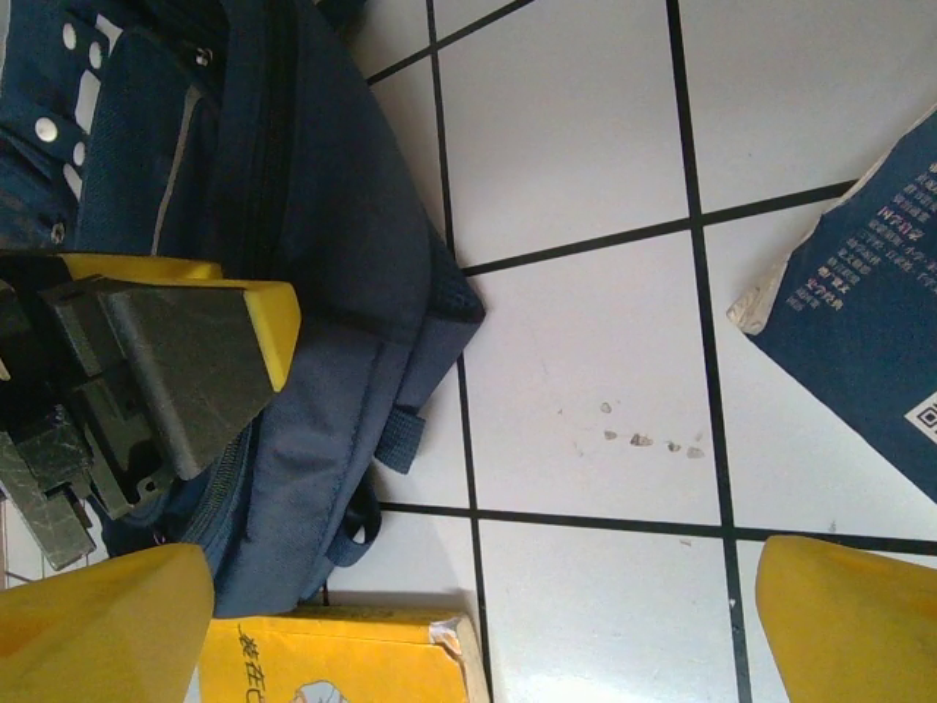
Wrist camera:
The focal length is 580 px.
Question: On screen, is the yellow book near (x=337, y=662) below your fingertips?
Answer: Yes.

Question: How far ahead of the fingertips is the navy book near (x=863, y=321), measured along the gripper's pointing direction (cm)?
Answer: It's 7 centimetres.

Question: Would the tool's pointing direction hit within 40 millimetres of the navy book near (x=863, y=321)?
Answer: No

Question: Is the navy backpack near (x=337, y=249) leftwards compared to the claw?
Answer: Yes

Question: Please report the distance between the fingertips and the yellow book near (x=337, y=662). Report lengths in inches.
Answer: 9 inches from the fingertips.

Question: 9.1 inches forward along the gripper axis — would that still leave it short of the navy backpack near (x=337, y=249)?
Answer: No

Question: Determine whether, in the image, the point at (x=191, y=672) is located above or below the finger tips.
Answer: The point at (x=191, y=672) appears below the finger tips in the image.

